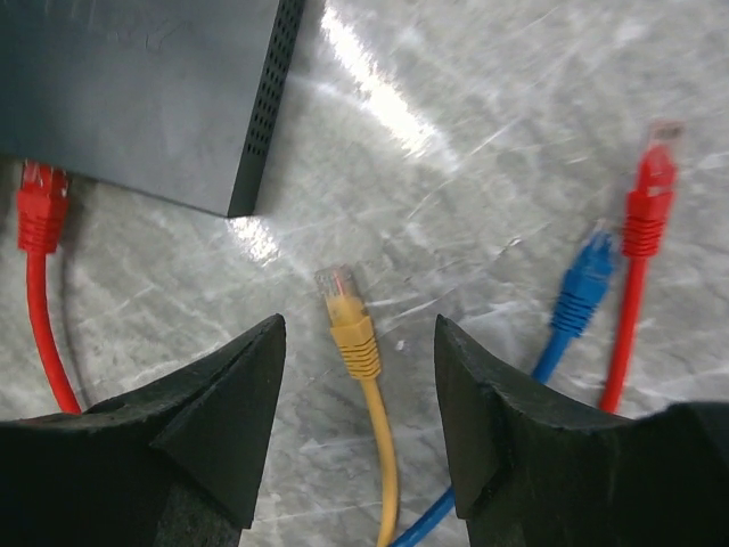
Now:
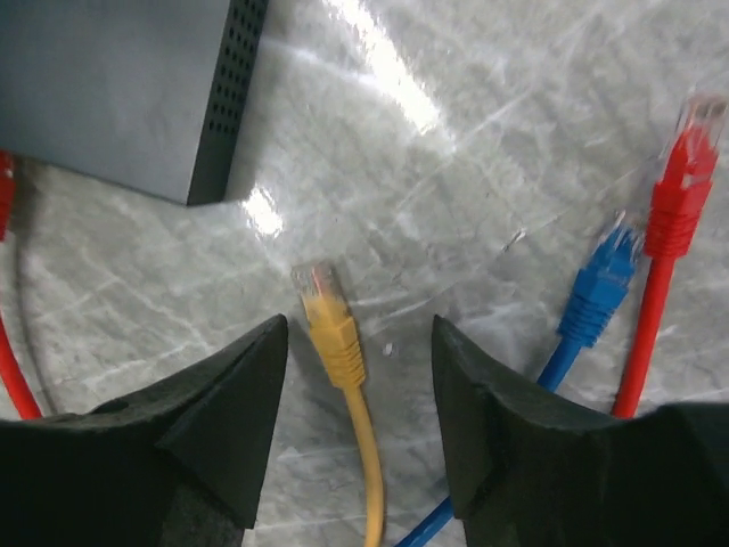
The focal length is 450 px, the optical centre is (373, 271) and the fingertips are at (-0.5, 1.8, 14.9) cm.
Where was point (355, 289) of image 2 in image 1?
[370, 292]
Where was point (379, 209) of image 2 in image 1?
[391, 220]
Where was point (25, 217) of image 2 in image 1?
[72, 231]
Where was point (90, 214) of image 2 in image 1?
[132, 228]
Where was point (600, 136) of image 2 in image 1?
[581, 155]
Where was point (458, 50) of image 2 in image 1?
[457, 84]
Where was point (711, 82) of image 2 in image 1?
[669, 109]
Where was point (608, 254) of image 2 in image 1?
[591, 256]
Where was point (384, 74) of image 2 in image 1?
[394, 104]
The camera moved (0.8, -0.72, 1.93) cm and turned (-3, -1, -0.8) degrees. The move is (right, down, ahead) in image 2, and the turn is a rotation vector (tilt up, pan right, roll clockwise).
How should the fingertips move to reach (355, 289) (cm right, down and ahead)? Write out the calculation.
Same point in image 1: (370, 292)
Lens distortion: small
Corrected for the turn = (370, 292) rotated by (3, 1, 0.8) degrees = (378, 268)
Shift in x = 378 - 355 = 23 px
Pixels from centre = 378 - 373 = 5 px
Depth = (focal length · move right - pixels from centre · move ahead) / shift = (450 · 0.8 - 5 · 1.93) / 23 = (360 - 9.65) / 23 = 350.35 / 23 = 15.2 cm
Right of the camera = (x - centre x) · depth / focal length = (355 - 373) · 15.2 / 450 = -0.6 cm
Down from the camera = (y - centre y) · depth / focal length = (289 - 271) · 15.2 / 450 = 0.6 cm
From the fingertips = (right, down, depth) - fingertips = (-0.6, 0.6, 15.2) - (-0.5, 1.8, 14.9) = (-0.1, -1.2, 0.3) cm
Would the fingertips close on that exact spot? maybe
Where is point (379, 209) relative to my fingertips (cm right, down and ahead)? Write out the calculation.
Same point in image 1: (391, 220)
Lens distortion: small
Corrected for the turn = (391, 220) rotated by (3, 1, 0.8) degrees = (400, 196)
Shift in x = 400 - 379 = 21 px
Pixels from centre = 400 - 373 = 27 px
Depth = (focal length · move right - pixels from centre · move ahead) / shift = (450 · 0.8 - 27 · 1.93) / 21 = (360 - 52.11) / 21 = 307.89 / 21 = 14.7 cm
Right of the camera = (x - centre x) · depth / focal length = (379 - 373) · 14.7 / 450 = 0.2 cm
Down from the camera = (y - centre y) · depth / focal length = (209 - 271) · 14.7 / 450 = -2.0 cm
From the fingertips = (right, down, depth) - fingertips = (0.2, -2.0, 14.7) - (-0.5, 1.8, 14.9) = (0.7, -3.8, -0.2) cm
Would the fingertips close on that exact spot? no
